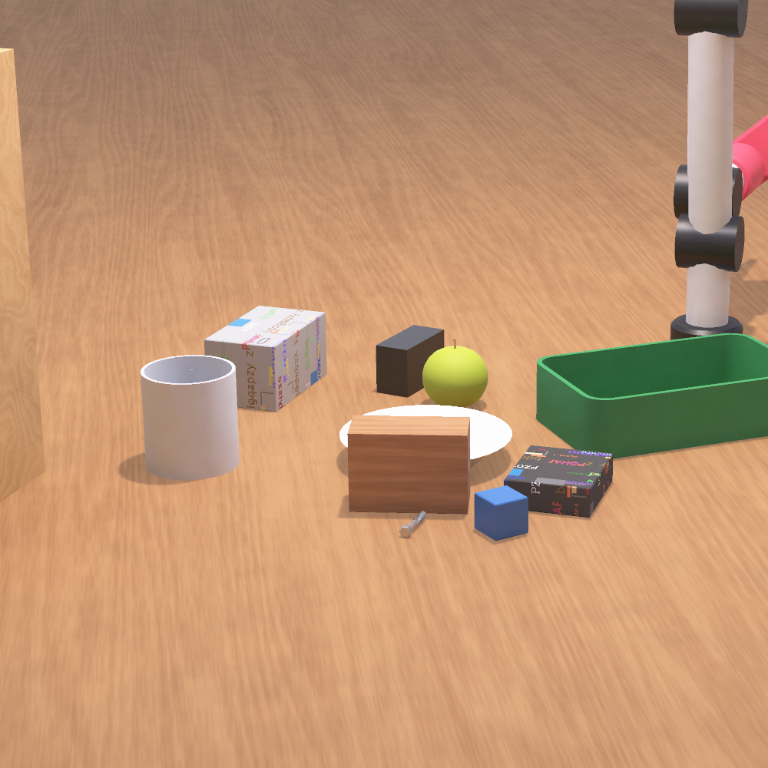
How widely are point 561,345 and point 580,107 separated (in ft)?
4.439

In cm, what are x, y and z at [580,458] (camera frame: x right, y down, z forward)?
(16.8, 6.4, 168.3)

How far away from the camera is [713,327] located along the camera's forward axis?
6.595 ft

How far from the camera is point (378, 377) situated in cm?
193.4

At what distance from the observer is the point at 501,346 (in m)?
2.076

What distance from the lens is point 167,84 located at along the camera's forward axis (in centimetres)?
363.0

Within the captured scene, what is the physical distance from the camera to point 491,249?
2.457 m

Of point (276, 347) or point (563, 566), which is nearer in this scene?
point (563, 566)

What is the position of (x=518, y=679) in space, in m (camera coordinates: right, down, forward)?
(0.093, 0.203, 1.354)

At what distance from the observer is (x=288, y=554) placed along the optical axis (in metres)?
1.565

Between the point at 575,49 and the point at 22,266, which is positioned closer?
the point at 22,266

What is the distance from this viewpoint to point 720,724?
4.229ft

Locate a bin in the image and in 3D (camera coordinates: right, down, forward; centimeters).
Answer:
(657, 410), at (24.4, 2.4, 175.6)

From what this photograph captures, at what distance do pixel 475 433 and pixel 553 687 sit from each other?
0.479 m

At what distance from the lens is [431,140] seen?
122.47 inches

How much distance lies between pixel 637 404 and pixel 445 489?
0.719ft

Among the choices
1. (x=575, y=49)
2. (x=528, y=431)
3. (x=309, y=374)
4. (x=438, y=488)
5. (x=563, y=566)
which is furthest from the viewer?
(x=575, y=49)

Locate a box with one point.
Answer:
[562,479]

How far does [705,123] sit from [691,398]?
315 mm
